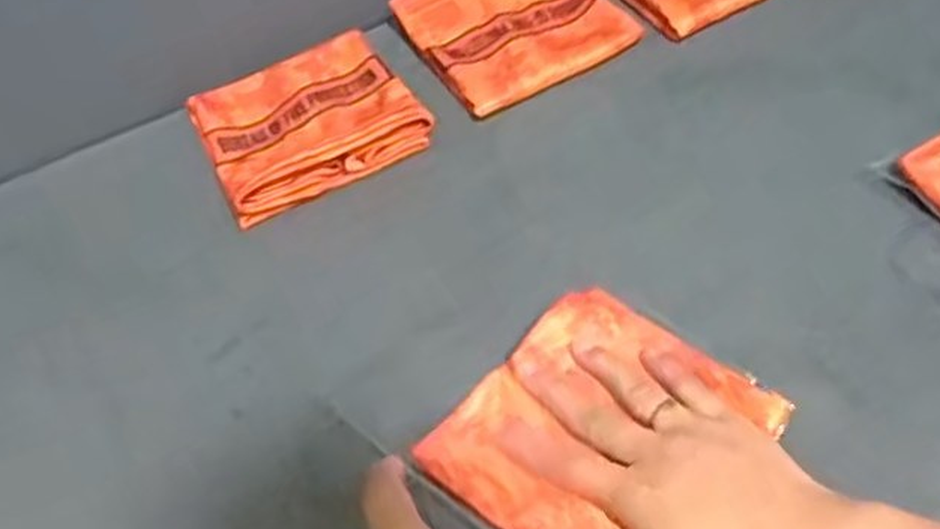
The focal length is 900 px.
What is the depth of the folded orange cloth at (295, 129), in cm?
54.5
